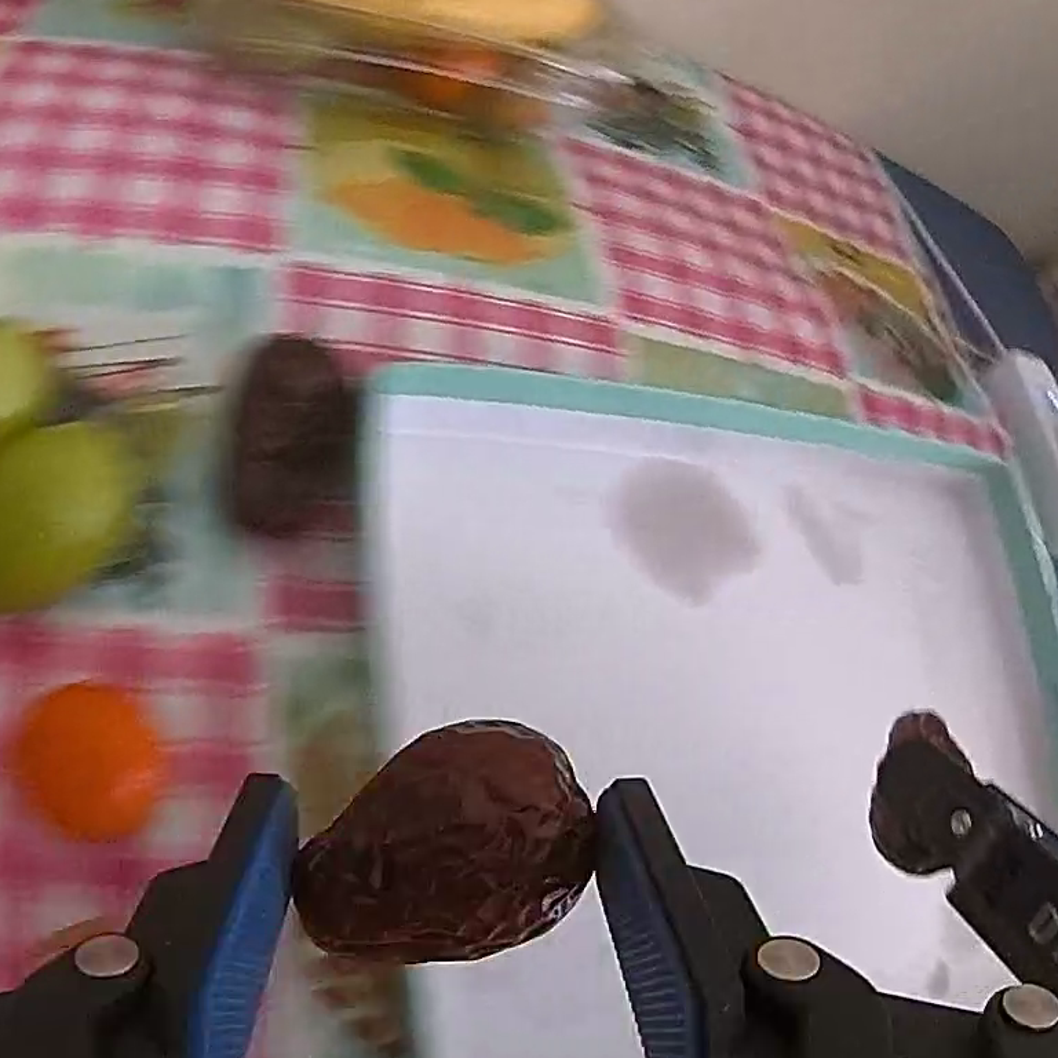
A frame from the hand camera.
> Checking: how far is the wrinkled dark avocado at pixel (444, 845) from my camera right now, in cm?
10.8 centimetres
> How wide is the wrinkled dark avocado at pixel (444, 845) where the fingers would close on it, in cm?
4.3 centimetres
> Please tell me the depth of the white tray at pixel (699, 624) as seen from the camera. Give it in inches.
10.2 inches
